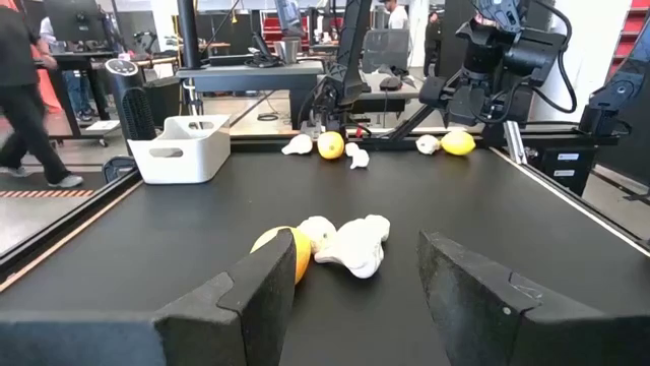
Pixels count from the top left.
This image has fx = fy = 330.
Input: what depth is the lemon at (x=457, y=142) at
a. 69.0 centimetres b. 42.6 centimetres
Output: a
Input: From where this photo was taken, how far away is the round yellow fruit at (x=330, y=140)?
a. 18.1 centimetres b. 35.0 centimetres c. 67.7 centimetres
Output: c
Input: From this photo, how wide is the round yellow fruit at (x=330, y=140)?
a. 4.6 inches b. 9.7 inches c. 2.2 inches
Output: c
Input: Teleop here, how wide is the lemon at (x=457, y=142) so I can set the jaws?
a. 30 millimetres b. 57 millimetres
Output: b
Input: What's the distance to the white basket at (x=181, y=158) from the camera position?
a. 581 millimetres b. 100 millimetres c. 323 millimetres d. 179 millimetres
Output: a
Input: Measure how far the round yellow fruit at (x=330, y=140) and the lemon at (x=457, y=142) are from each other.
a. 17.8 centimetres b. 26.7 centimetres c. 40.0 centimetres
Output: b
